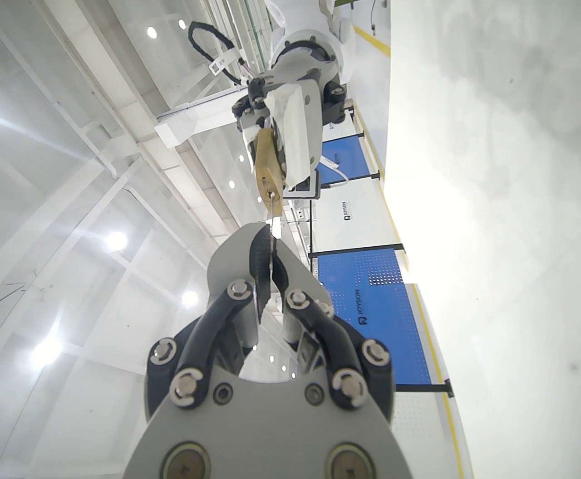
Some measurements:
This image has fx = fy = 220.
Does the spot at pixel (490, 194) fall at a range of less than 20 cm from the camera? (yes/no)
no

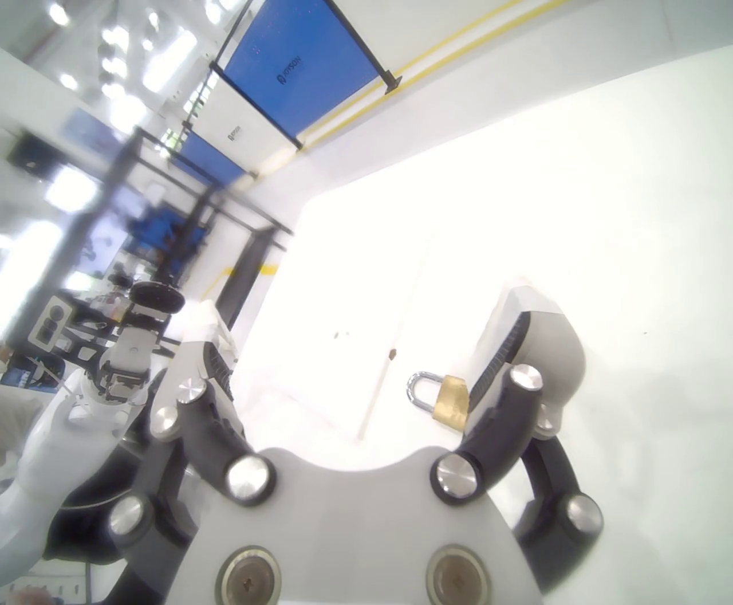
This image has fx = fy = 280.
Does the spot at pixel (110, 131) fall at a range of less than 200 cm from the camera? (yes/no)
no

